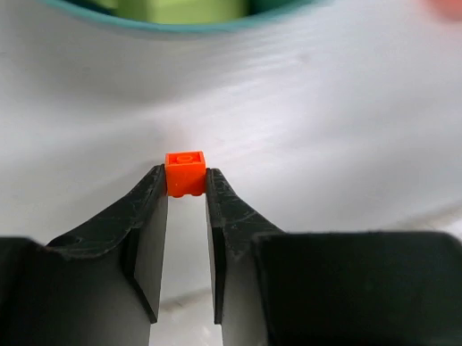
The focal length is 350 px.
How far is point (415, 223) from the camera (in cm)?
21.8
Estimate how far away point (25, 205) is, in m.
0.179
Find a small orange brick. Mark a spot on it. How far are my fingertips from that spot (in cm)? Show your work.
Where the fingertips would meet: at (185, 175), depth ≈ 14.9 cm
Small orange brick: at (185, 168), depth ≈ 14.3 cm
Ahead = object depth − fingertip depth = 14.3 − 14.9 = -0.6 cm
Right of the fingertips ≈ 0.0 cm
Down from the fingertips ≈ -0.4 cm
Total distance = √(ahead² + right² + down²) = √((-0.6)² + 0.0² + (-0.4)²) = 0.7 cm
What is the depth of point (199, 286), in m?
0.204
